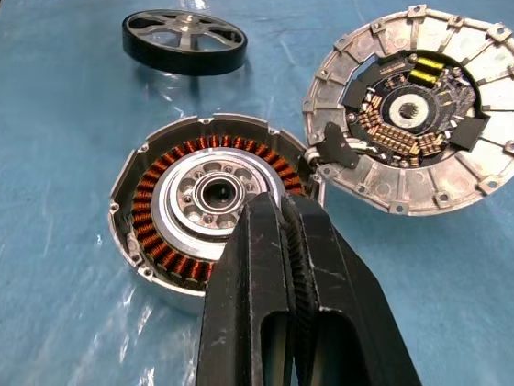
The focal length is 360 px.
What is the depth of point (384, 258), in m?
0.174
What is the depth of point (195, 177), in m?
0.166
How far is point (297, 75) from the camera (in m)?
0.259
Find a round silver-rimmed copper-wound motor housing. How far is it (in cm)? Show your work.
Pixel: (427, 89)
Endpoints: (418, 5), (418, 215)
Size in pixels = 215 − 5 = 210 px
Real size ≈ 9.4 cm
Distance from the camera = focal length × real size ÷ size in pixels = 360 × 9.4 ÷ 210 = 16.1 cm
